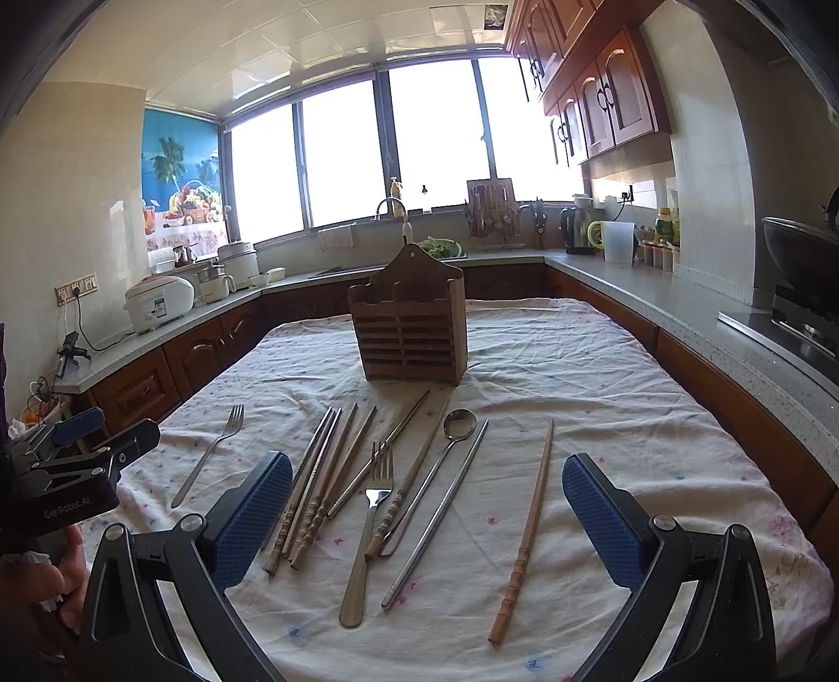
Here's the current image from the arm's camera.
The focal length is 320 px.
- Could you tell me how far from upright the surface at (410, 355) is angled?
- 1°
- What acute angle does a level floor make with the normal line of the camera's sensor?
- 20°
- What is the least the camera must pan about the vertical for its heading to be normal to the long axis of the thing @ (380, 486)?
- 86°
